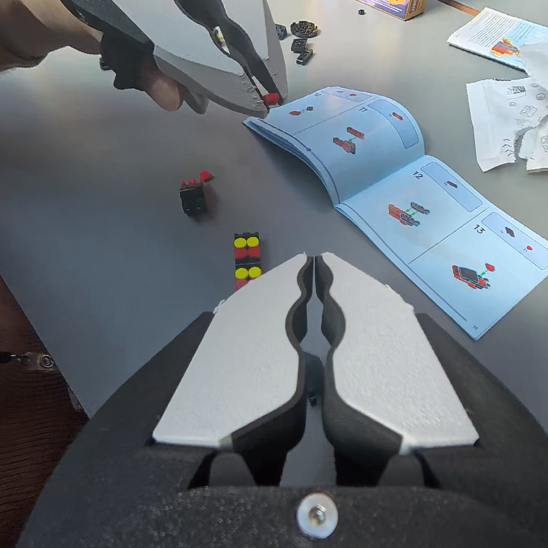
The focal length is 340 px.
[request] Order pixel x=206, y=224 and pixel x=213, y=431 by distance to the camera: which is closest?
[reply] pixel x=213, y=431
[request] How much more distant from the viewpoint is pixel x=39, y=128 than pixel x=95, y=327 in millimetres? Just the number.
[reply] 105
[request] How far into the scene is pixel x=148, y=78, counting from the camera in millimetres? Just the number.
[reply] 191
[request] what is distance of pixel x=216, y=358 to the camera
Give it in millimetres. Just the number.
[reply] 82
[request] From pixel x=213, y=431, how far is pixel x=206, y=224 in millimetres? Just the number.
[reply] 197
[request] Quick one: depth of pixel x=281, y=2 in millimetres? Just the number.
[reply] 445
